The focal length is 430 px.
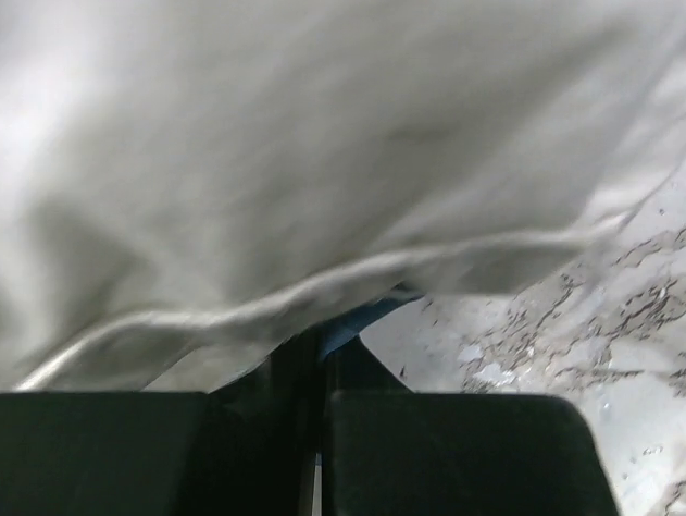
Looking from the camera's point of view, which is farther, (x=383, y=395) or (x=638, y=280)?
(x=638, y=280)

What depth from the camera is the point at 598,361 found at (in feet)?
0.472

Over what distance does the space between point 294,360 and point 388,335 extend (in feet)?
0.203

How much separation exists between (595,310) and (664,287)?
1.02 inches

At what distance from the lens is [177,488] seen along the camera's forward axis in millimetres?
29

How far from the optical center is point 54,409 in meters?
0.033

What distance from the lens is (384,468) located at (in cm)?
2.9

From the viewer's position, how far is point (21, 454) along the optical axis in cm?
3.0

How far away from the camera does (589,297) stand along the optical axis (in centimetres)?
14.8

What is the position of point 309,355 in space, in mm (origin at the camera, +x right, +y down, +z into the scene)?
(-8, 23, 99)

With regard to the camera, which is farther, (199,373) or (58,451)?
(199,373)

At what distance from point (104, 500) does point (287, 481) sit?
0.037 m

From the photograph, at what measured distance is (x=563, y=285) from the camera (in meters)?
0.149

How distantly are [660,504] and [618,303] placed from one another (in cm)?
6.5

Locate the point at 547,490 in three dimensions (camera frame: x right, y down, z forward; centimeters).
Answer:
(1.4, 1.6, 2.8)

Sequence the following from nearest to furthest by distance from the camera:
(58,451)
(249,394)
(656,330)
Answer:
(58,451) < (249,394) < (656,330)

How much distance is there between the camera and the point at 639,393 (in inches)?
5.54

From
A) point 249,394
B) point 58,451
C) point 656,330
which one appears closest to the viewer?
point 58,451

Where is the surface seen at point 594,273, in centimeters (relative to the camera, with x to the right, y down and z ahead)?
(8.9, 0.6, 14.9)

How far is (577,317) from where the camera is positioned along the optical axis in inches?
5.79

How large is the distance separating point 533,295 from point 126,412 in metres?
0.144

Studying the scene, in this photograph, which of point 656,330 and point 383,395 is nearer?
point 383,395
